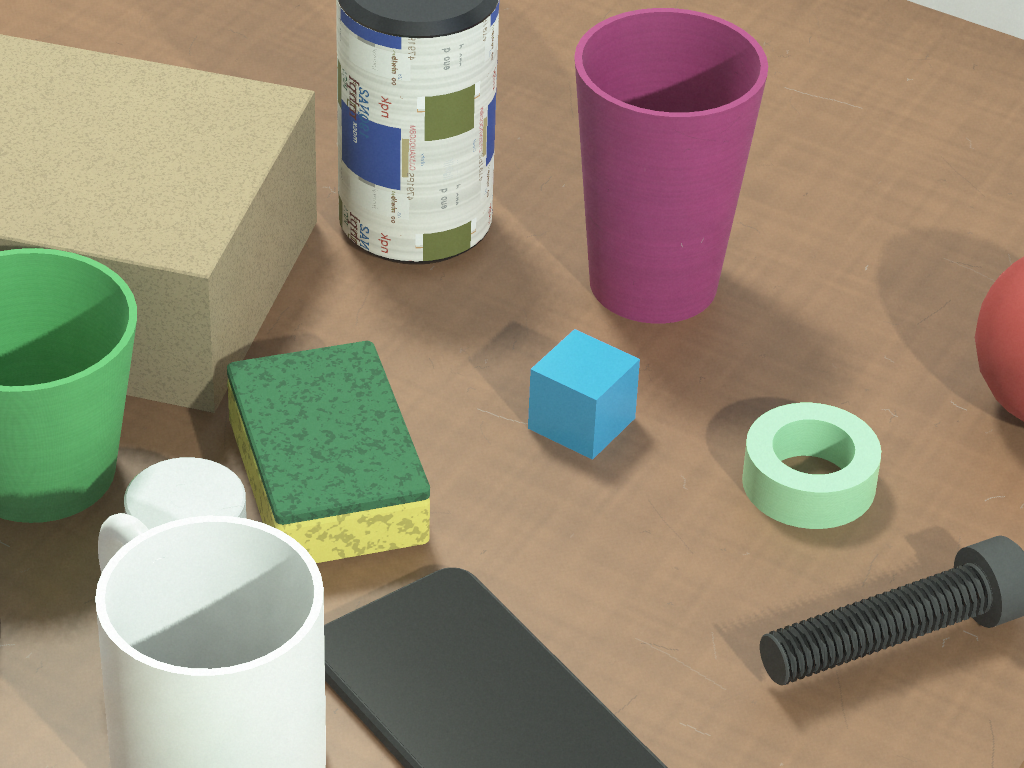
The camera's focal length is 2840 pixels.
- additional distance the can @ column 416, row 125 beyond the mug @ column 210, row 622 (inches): 6
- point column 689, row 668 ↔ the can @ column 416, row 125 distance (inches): 10
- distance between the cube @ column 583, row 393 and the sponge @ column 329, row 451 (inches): 4
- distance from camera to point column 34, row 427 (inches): 41
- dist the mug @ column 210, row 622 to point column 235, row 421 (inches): 5
